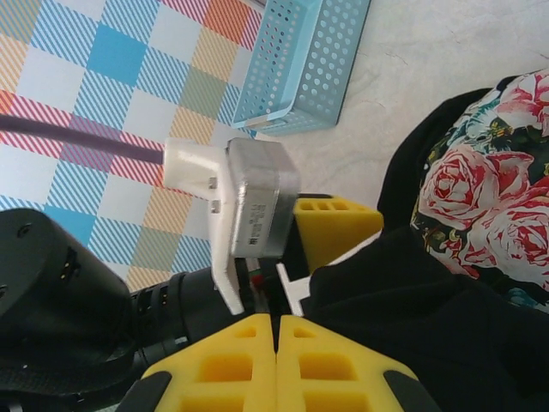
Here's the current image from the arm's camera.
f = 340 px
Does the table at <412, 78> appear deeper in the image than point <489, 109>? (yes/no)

yes

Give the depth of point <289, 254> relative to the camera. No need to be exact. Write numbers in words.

twenty-one centimetres

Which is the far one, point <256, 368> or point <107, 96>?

point <107, 96>

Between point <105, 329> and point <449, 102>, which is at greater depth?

point <449, 102>

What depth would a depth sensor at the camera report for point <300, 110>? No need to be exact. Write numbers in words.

forty-four centimetres

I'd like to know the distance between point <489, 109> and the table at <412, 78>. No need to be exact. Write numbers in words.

seventeen centimetres

